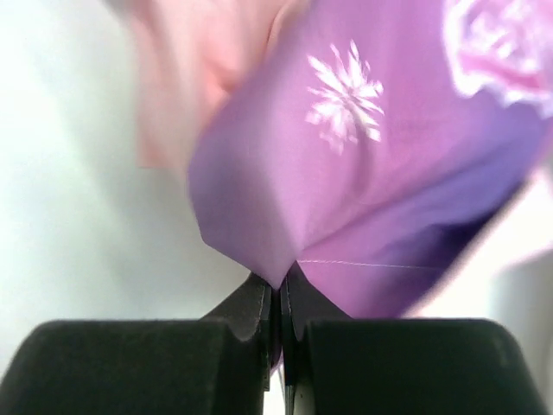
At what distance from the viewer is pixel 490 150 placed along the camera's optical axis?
186 mm

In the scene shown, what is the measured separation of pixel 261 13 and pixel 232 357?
0.18 metres

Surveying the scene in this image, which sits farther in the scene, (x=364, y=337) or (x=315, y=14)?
(x=315, y=14)

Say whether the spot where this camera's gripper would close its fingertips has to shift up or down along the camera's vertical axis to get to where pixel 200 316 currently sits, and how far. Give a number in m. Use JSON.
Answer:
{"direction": "down", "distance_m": 0.035}

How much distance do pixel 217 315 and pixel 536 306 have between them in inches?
9.13

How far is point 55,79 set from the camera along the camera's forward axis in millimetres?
179

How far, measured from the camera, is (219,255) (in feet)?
0.61

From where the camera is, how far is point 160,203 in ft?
0.60

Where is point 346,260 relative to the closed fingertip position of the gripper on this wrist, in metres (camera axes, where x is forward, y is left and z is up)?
(0.032, -0.038, -0.003)

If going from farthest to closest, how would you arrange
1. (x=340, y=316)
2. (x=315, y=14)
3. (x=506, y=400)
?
(x=315, y=14) → (x=340, y=316) → (x=506, y=400)

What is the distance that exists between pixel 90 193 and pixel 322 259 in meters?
0.13

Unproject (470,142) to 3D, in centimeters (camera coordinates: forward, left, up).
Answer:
(18.3, -10.5, 3.8)

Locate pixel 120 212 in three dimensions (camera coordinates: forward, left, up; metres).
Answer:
(0.180, 0.084, 0.000)

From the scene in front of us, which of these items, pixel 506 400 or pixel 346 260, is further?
pixel 346 260

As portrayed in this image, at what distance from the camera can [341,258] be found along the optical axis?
0.590 feet

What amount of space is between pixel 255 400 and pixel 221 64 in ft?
0.54

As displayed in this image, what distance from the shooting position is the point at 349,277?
0.585ft

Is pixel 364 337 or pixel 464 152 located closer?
pixel 364 337

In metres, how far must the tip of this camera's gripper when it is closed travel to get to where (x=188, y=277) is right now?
0.06

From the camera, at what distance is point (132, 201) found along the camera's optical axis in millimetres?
181

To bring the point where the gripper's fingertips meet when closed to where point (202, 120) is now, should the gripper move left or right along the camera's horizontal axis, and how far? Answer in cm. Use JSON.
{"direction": "left", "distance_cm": 3.9}

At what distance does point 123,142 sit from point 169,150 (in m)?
0.02

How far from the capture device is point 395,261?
0.19 meters

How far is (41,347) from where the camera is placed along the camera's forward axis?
3.2 cm

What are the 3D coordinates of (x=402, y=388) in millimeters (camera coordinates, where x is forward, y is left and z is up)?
(29, -11, -15)

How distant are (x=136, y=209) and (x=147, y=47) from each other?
0.09 meters

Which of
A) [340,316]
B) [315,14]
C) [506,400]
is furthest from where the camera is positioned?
[315,14]
